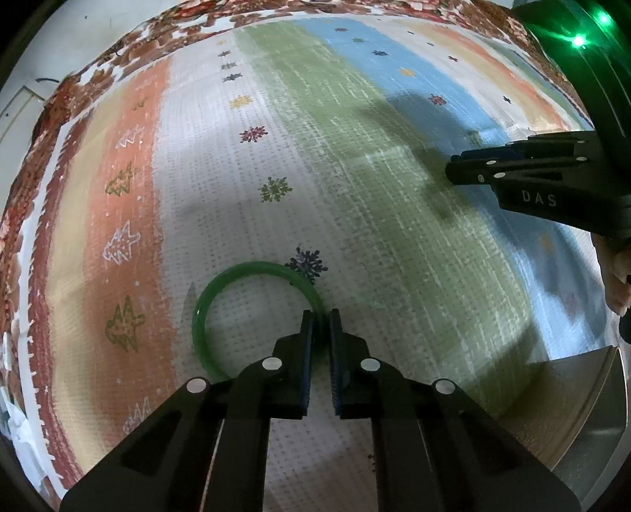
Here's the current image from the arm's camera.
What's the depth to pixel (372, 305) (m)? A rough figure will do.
approximately 0.13 meters
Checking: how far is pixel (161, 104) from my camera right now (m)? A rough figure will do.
approximately 0.20 meters
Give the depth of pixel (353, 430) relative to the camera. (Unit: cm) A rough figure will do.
approximately 10 centimeters
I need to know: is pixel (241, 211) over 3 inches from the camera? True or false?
true
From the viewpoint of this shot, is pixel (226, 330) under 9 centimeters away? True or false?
false
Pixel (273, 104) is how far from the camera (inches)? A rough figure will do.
approximately 7 inches
